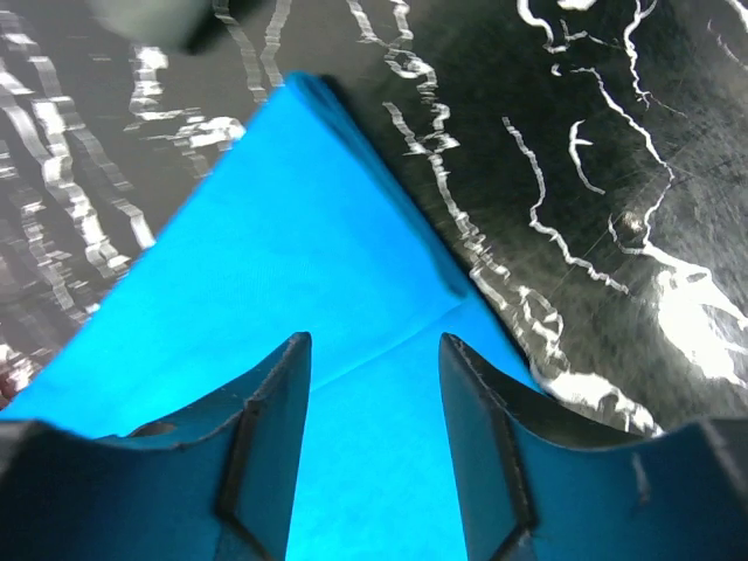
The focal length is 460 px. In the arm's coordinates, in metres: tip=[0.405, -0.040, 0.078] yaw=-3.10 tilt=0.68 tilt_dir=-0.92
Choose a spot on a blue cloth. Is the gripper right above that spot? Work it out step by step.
Blue cloth: pixel (299, 239)
Where the gripper would land: (437, 283)
Gap right in the image ≈ -0.071 m
Gap up in the image ≈ 0.014 m
Image right, in the arm's axes = (cos(yaw), sin(yaw)) = (cos(-3.10), sin(-3.10)) = (-0.999, -0.042)
Image up, in the arm's axes = (-sin(yaw), cos(yaw)) = (0.042, -0.999)
Move = gap right × image right + gap up × image up = -0.071 × (-0.999, -0.042) + 0.014 × (0.042, -0.999) = (0.072, -0.011) m
Target = tip + move = (0.405, -0.040) + (0.072, -0.011) = (0.477, -0.051) m
Distance to move = √(0.072² + (-0.011)²) = 0.073 m
Lined up (within 0.02 m)? 0.073 ≥ 0.02, so no
